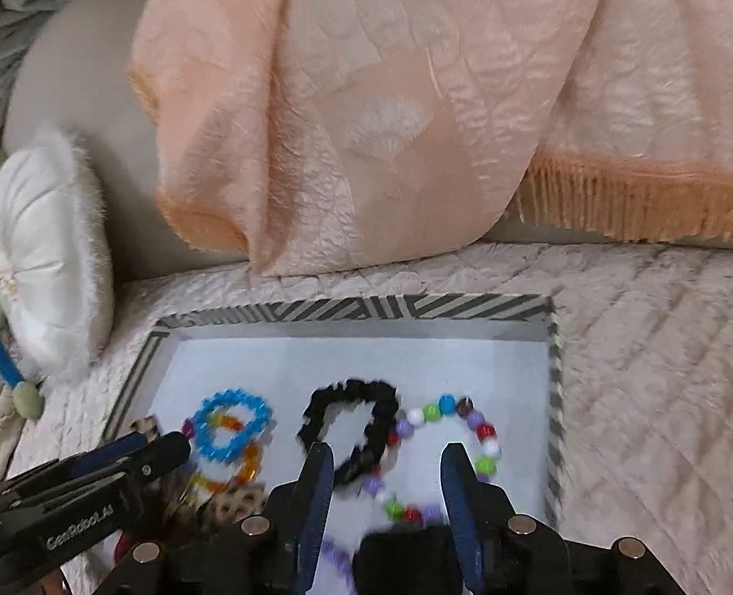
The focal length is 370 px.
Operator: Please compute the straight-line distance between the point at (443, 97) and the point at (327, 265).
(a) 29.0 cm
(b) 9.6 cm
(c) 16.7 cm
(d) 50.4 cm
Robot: c
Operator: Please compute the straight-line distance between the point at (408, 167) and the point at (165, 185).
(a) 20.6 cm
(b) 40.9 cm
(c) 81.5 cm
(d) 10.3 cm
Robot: a
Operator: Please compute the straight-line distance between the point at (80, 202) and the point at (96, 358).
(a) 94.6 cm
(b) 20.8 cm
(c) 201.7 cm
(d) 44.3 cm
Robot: b
